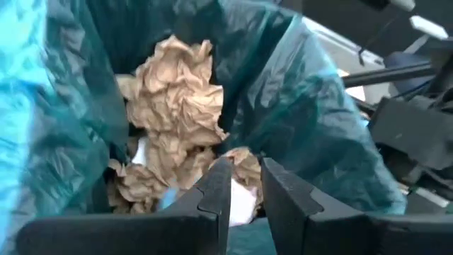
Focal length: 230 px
### left/right distance from the fingertips to the teal bag at (x=297, y=106)
(A) right: 4.5 centimetres (B) left: 4.5 centimetres
(A)

### In the tool frame, where vertically is the teal bag at (x=297, y=106) compared with the gripper's line of pointing?
Up: 1.0 centimetres.

### The teal bag at (x=297, y=106): still ahead of the fingertips after they advance 20 centimetres in the direction they face?
(A) Yes (B) No
(B)

